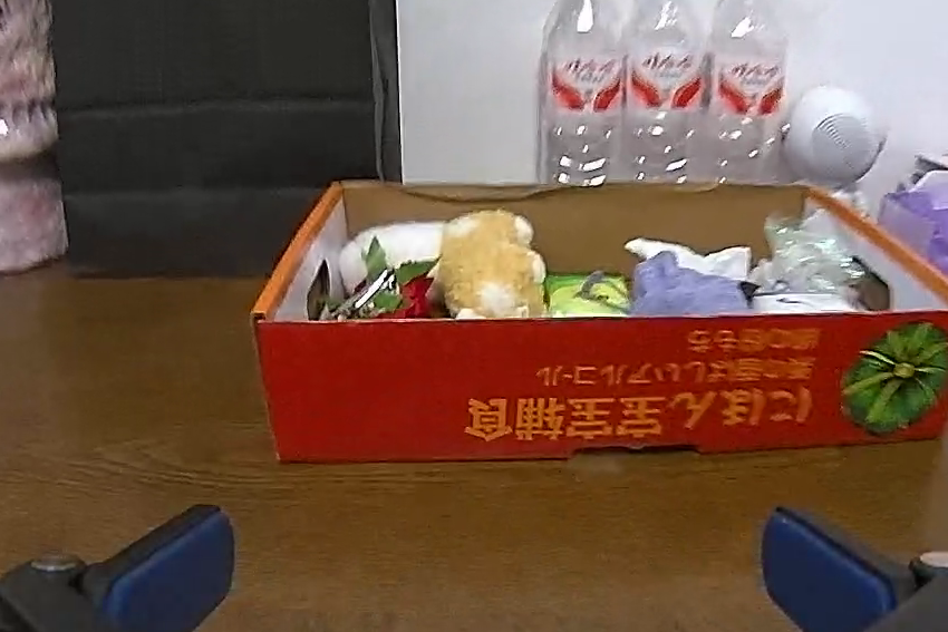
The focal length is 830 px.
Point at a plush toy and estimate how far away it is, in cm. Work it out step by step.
Pixel: (487, 260)
Edge pixels: (436, 264), (544, 264)
Apparent size = 544 - 436 = 108 px
Real size ≈ 6.1 cm
Distance = focal length × real size / apparent size = 830 × 6.1 / 108 = 46.9 cm
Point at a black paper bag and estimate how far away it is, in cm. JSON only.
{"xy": [220, 48], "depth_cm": 53.0}
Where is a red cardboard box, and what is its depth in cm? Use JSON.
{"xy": [615, 391], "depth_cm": 34.5}
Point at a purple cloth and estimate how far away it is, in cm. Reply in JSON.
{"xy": [685, 283], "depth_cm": 42.0}
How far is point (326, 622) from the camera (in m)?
0.266
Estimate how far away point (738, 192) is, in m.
0.540
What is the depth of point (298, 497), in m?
0.335
